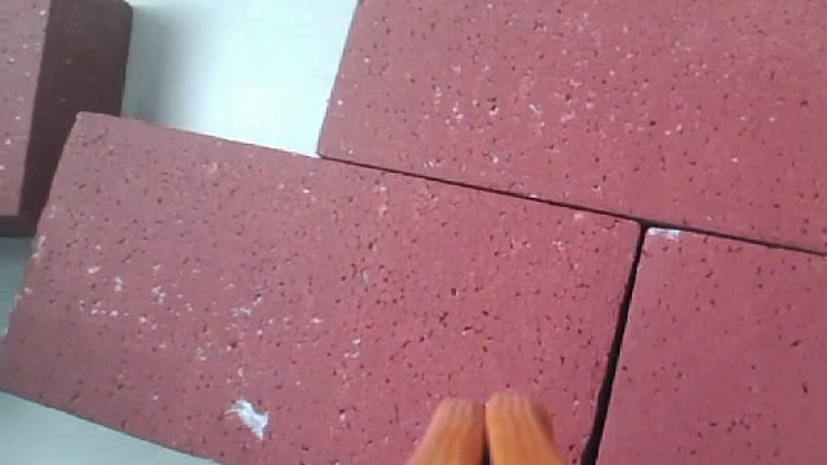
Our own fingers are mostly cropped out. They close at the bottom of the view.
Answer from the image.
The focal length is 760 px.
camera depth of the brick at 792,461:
9.2 in
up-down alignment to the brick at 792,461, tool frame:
down by 2.7 in
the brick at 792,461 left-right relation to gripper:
right
